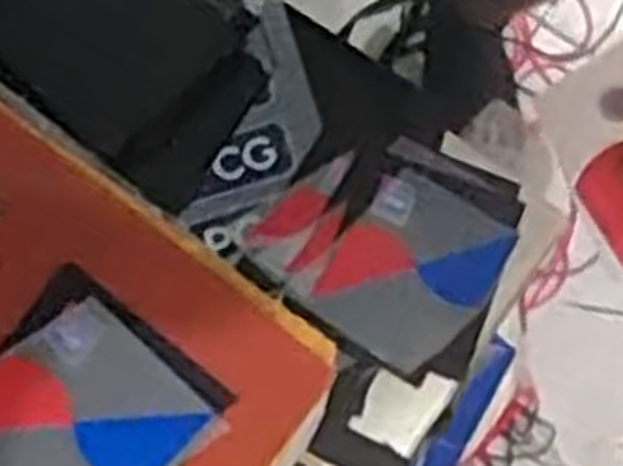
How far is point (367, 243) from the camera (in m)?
0.695
